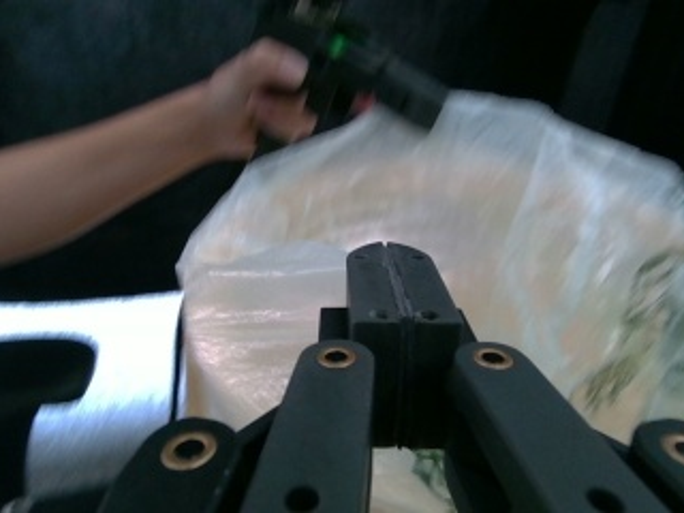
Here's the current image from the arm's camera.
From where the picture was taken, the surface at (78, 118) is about 97.2 centimeters away.
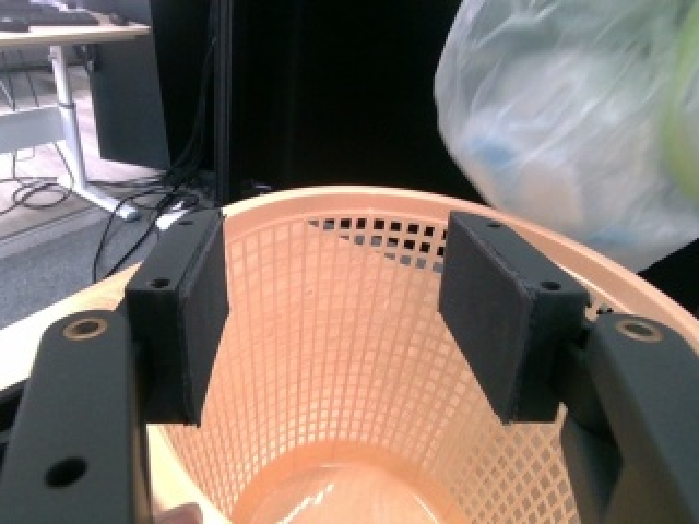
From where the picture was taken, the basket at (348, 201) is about 30.9 centimeters away.
